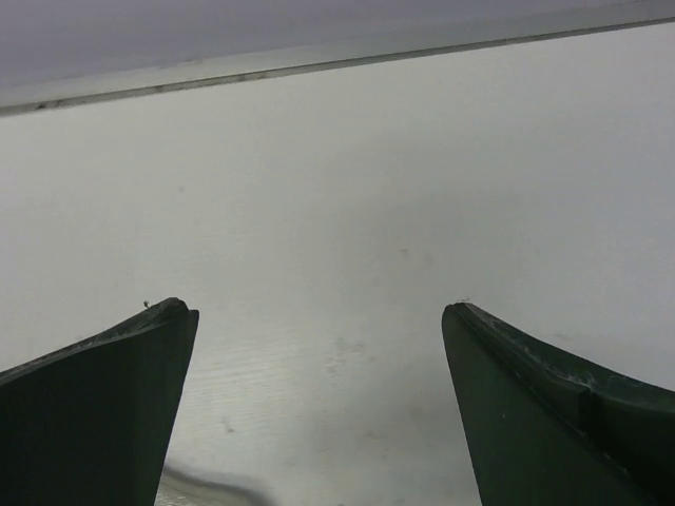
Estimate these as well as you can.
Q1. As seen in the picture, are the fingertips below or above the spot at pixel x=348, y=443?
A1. above

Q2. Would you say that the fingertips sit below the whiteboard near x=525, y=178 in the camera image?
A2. yes

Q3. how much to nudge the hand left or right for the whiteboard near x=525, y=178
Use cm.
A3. 15.4 right

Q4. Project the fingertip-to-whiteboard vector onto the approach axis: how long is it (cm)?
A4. 18.1

